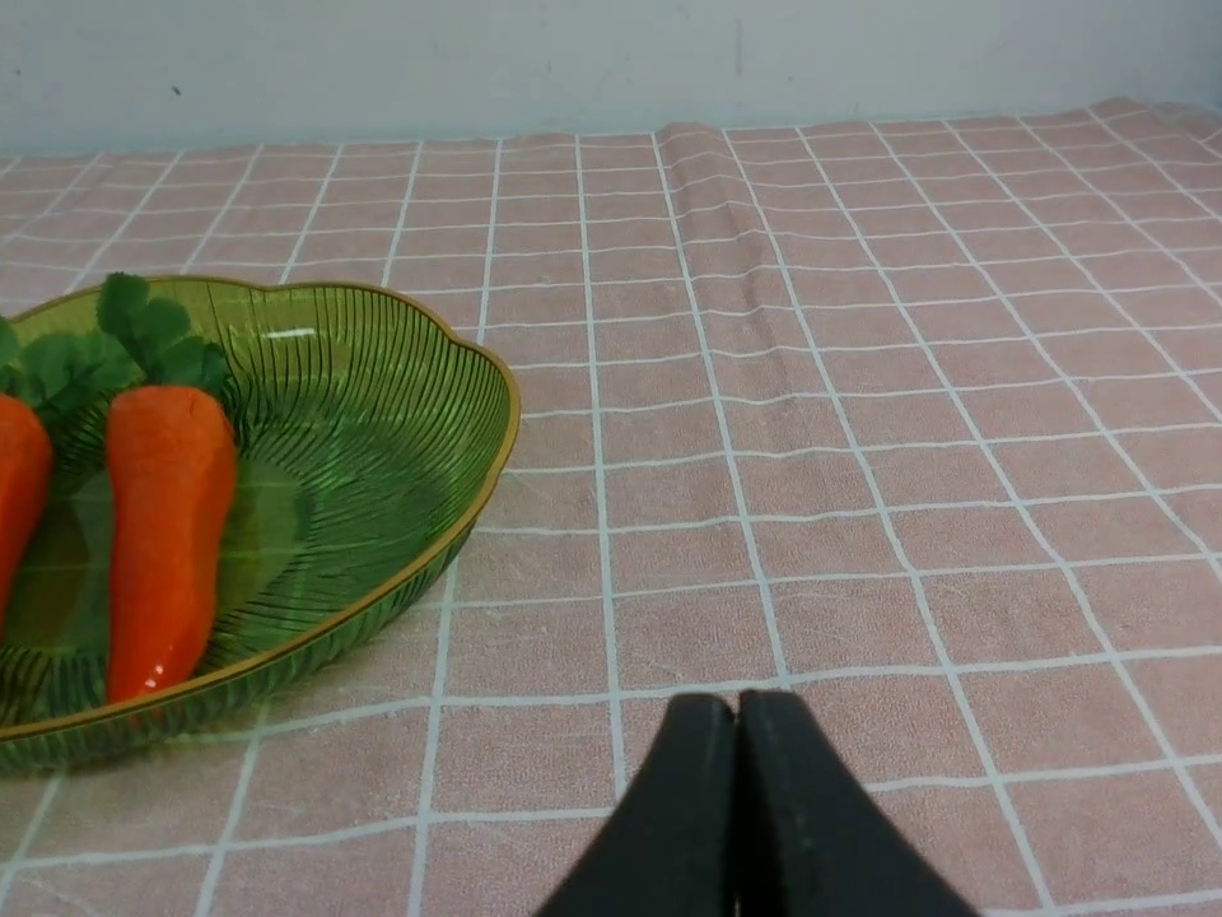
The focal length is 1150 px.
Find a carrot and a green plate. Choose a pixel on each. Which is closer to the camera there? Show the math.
Carrot: pixel (172, 447), depth: about 36.3 cm
Green plate: pixel (371, 403), depth: about 43.5 cm
Compare the depths: 36.3 < 43.5
Closer: carrot
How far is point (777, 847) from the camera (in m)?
0.086
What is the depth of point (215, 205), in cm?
63.3
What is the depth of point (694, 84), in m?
0.727
